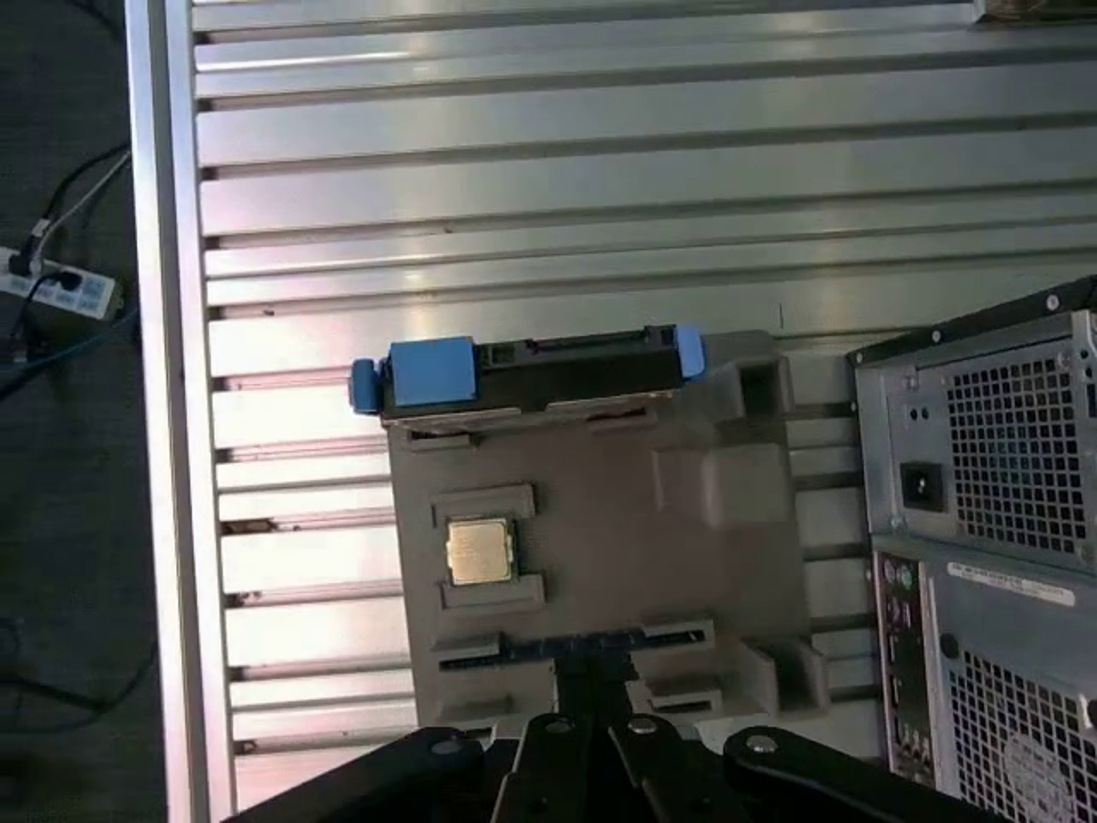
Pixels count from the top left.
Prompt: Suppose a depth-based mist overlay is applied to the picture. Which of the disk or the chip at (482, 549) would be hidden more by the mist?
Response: the chip

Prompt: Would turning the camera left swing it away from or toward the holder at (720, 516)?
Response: away from

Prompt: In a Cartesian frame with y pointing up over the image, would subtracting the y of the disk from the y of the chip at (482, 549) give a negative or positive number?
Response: negative

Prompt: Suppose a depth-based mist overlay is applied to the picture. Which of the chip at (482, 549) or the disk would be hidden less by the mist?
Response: the disk

